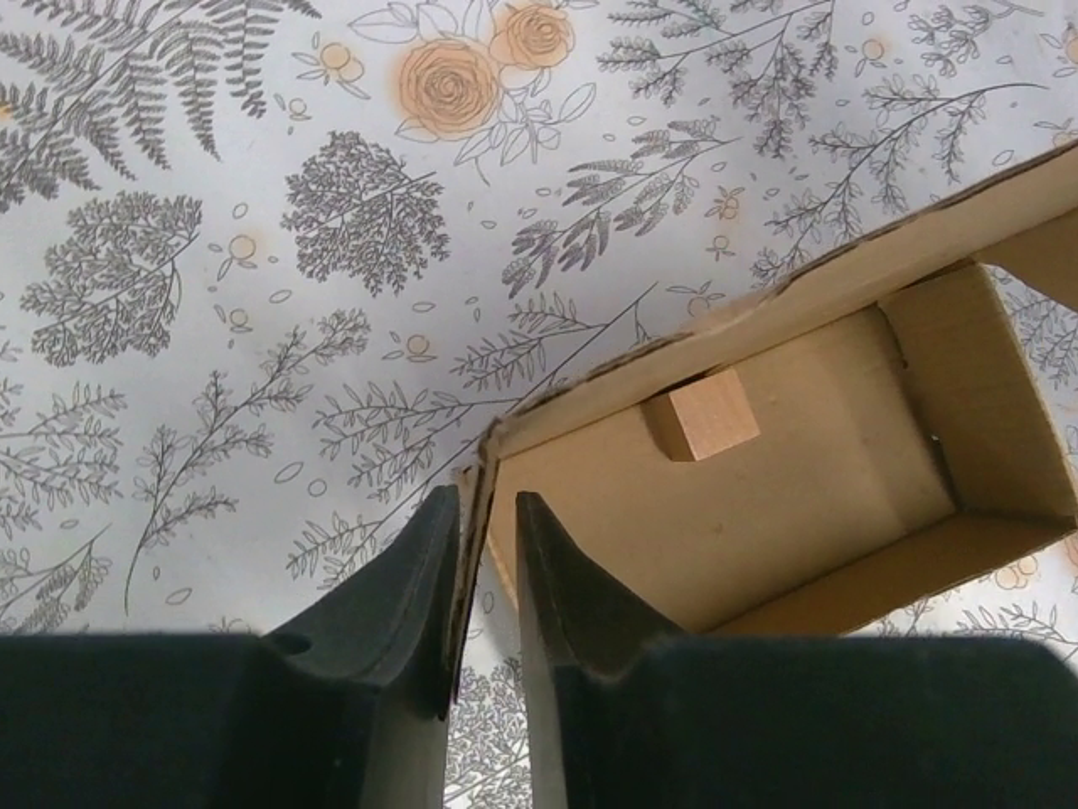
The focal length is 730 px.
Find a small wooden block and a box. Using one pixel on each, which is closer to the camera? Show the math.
Small wooden block: pixel (699, 413), depth ~ 24.7 cm
Box: pixel (893, 487), depth ~ 27.3 cm
Comparison: 24.7 < 27.3
Closer to the camera: small wooden block
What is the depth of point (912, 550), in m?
0.264
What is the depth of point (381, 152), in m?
0.270
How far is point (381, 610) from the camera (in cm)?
8.5
